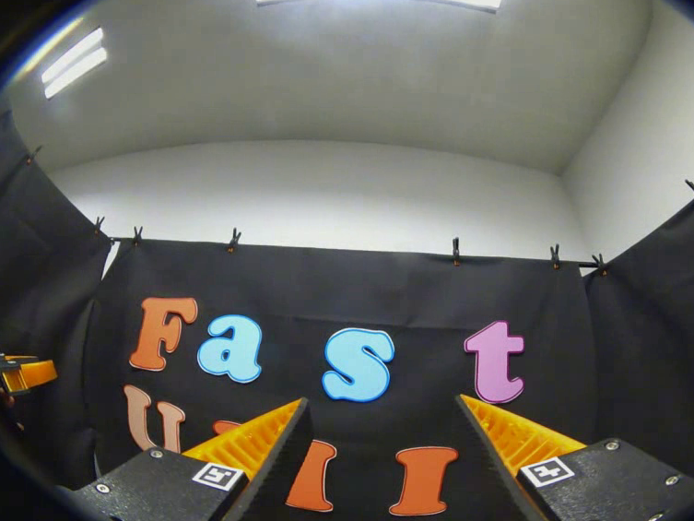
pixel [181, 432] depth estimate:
64 centimetres
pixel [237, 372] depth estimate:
74 centimetres
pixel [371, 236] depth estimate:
152 centimetres
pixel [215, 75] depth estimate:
133 centimetres
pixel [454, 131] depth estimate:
157 centimetres
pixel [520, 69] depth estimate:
99 centimetres
